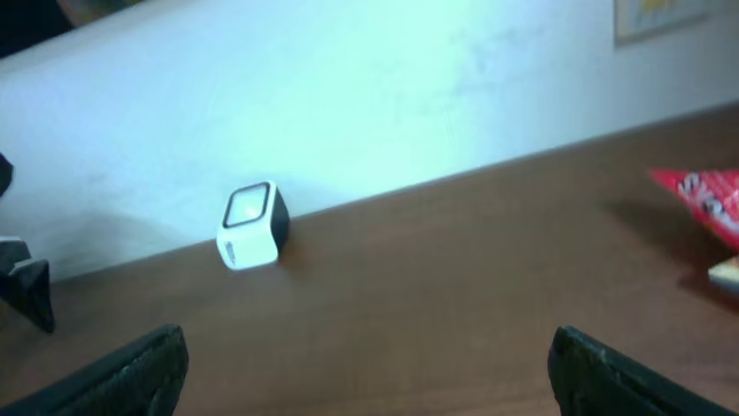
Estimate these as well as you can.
If I'm looking through this camera, how far away is the spot at (275, 26) in mm? A rough figure will do.
=> Around 549mm
Not the pixel distance, the real one: how far is the spot at (275, 26) from the spot at (666, 336) in mm? A rough figure will do.
=> Around 579mm
Judging by depth only, is the spot at (188, 246) nearer to the viewer than the spot at (439, 75)?
=> No
Estimate the distance that separates the spot at (439, 75) and the spot at (455, 277). [mm] A rough figure will do.
=> Around 320mm
